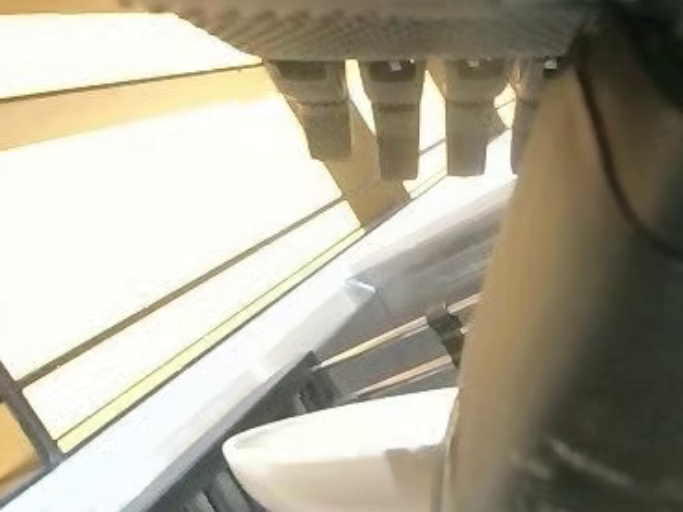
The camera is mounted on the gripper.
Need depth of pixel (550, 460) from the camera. 7.3 cm, roughly.
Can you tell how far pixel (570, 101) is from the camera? It's about 5.7 cm away.
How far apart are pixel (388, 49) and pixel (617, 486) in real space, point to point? approx 6.5 cm
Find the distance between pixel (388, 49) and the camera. About 7.4 cm from the camera.
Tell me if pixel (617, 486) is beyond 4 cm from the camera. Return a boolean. True
